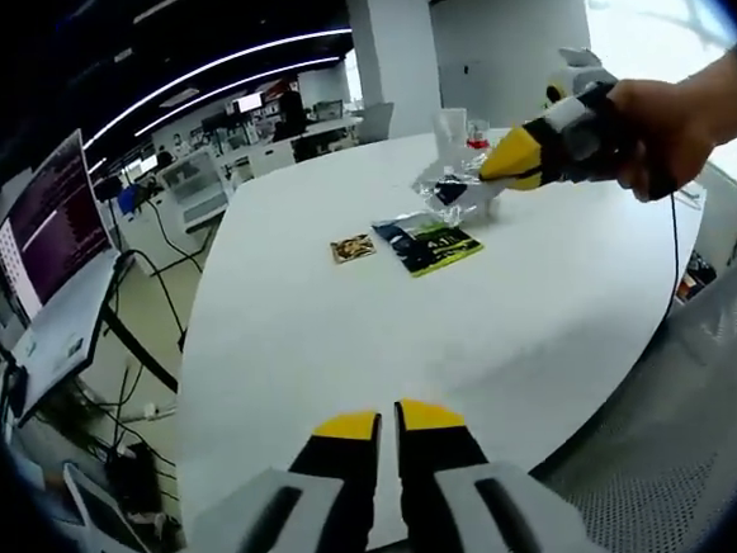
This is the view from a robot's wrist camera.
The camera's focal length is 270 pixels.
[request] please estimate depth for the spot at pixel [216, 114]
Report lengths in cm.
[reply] It's about 384.6 centimetres away.
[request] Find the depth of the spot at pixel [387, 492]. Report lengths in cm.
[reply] About 14.9 centimetres.
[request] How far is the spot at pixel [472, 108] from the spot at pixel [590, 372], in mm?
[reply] 3539 millimetres
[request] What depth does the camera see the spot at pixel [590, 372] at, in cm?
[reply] 17.6 centimetres, roughly.
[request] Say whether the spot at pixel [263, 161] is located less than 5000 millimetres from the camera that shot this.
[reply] yes
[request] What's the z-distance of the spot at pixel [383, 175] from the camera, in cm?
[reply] The camera is 66.8 centimetres from the spot at pixel [383, 175].
